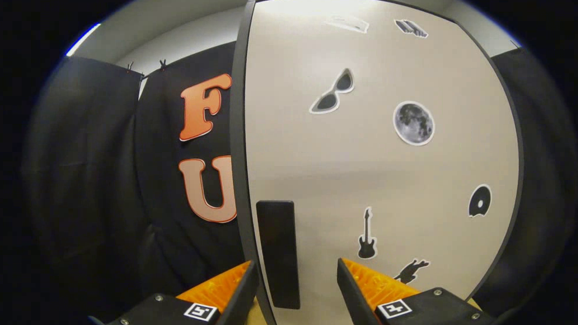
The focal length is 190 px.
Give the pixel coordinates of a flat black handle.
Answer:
(277, 254)

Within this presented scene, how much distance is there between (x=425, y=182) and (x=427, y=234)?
0.065 meters

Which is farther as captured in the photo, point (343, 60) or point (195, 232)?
point (195, 232)

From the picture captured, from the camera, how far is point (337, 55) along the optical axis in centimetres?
15.9

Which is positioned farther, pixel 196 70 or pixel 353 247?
pixel 196 70

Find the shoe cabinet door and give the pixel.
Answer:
(386,169)

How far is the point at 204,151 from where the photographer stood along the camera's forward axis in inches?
32.31

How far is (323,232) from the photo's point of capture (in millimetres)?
161

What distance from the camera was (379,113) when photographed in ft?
0.505

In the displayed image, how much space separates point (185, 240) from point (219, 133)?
688 mm

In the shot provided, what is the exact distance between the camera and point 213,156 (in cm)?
80.7

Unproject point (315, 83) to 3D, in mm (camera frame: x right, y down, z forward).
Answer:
(23, -84, 163)

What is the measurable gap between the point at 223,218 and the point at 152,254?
55.2 centimetres

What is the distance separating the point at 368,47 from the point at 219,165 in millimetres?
752

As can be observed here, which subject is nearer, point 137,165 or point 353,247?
point 353,247

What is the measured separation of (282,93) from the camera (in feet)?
0.550

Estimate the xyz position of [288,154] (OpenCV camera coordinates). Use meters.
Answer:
(0.000, -0.009, 0.167)

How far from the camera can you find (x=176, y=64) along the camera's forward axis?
0.910m

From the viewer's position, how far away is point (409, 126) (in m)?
0.149
